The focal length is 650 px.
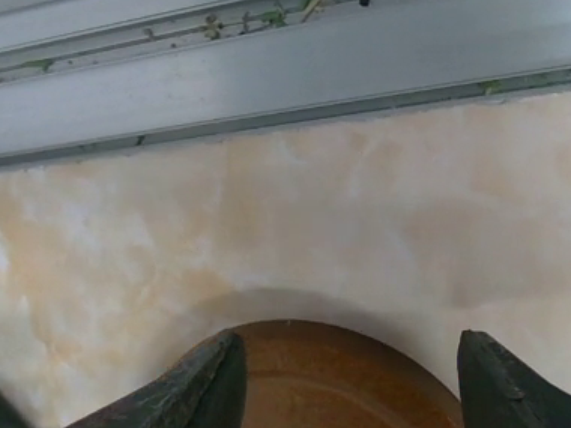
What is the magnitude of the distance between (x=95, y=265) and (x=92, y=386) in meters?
0.04

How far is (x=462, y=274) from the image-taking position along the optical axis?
0.15 metres

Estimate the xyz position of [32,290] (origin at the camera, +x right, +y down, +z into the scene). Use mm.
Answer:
(-74, 23, 203)

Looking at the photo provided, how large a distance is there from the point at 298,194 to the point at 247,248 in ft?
0.07

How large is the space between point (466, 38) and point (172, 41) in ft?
0.27

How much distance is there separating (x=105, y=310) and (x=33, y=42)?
81 millimetres

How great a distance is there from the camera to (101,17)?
195mm

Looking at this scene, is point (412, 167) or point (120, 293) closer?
point (412, 167)

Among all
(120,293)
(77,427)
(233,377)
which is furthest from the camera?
(120,293)

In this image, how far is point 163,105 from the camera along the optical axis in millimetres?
184

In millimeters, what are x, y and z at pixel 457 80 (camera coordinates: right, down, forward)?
(41, -32, 152)

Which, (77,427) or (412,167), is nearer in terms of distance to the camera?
(77,427)

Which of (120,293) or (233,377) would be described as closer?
(233,377)

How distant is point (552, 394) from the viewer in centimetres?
9.6

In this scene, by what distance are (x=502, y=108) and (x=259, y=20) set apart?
0.235ft

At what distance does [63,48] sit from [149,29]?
29 millimetres

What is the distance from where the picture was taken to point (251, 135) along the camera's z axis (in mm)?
165

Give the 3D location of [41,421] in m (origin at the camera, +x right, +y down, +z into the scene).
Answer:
(-0.078, 0.067, 0.218)

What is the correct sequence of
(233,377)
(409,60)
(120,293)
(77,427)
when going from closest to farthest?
(77,427) → (233,377) → (409,60) → (120,293)

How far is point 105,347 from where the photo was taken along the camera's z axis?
19.9 cm

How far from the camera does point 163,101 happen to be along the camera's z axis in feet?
0.60

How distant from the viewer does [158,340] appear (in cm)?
19.2

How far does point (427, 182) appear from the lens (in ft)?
0.50
